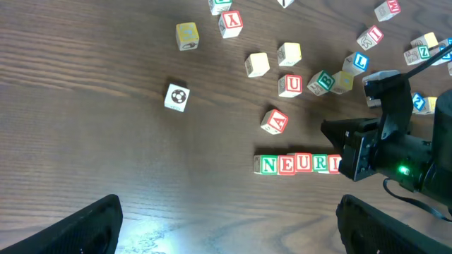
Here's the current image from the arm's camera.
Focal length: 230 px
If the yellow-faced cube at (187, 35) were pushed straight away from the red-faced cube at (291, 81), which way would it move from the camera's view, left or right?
left
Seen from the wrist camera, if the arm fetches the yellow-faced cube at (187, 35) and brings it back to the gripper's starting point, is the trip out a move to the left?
yes
